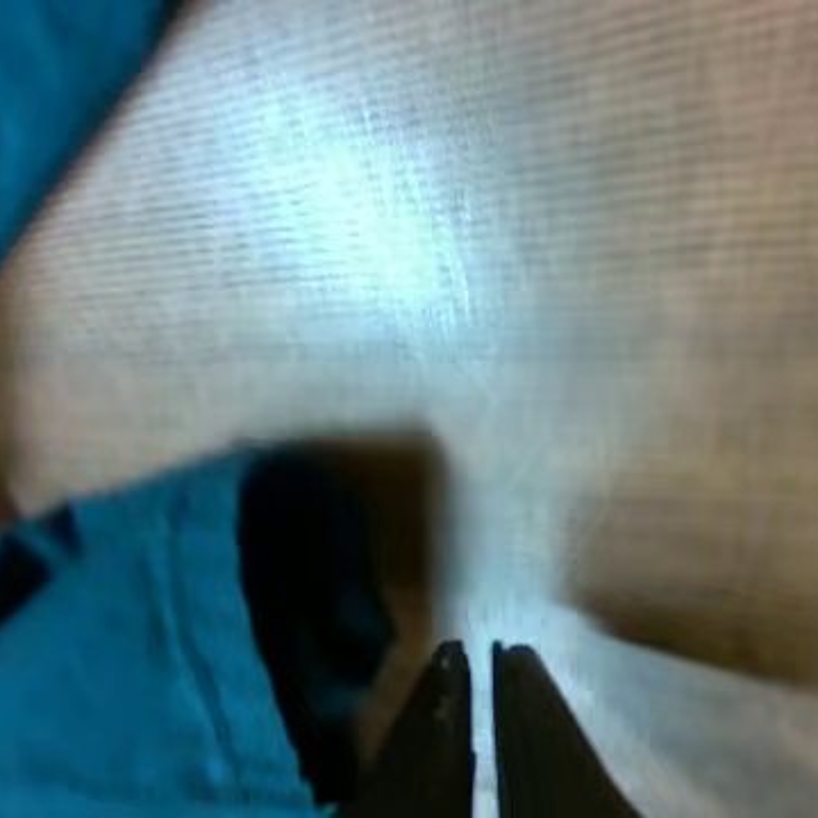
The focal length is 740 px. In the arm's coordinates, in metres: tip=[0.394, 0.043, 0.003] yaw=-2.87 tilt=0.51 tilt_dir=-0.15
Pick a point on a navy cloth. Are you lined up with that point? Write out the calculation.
Navy cloth: at (73, 700)
Spot straight below the gripper: (542, 624)
Error right in the picture ≈ -0.067 m
Error up in the picture ≈ -0.017 m
Picture right, in the arm's axes = (cos(yaw), sin(yaw)) = (cos(-2.87), sin(-2.87)) = (-0.963, -0.268)
Picture up, in the arm's axes = (-sin(yaw), cos(yaw)) = (0.268, -0.963)
Move = error right * picture right + error up * picture up = -0.067 * (-0.963, -0.268) + (-0.017) * (0.268, -0.963) = (0.060, 0.034) m
Goal = tip + move = (0.394, 0.043) + (0.060, 0.034) = (0.454, 0.077) m
Distance to move = sqrt(0.060^2 + 0.034^2) = 0.069 m
Lined up (within 0.02 m)? 0.069 >= 0.02, so no
